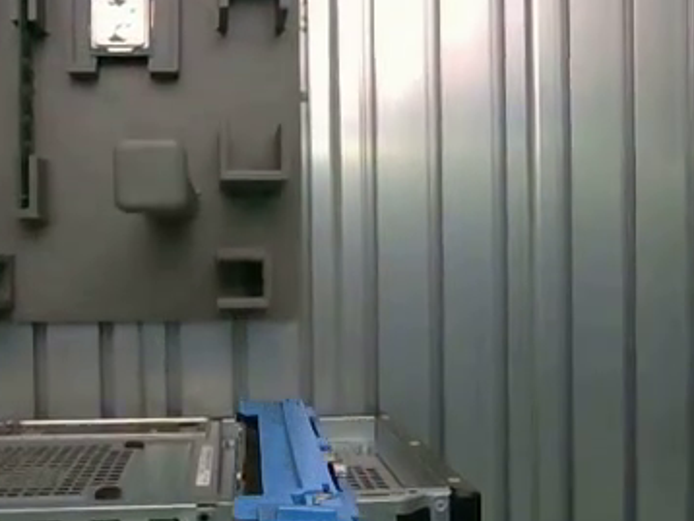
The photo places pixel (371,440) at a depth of 18 inches.
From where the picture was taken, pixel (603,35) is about 19 inches away.
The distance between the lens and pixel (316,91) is 18 inches.
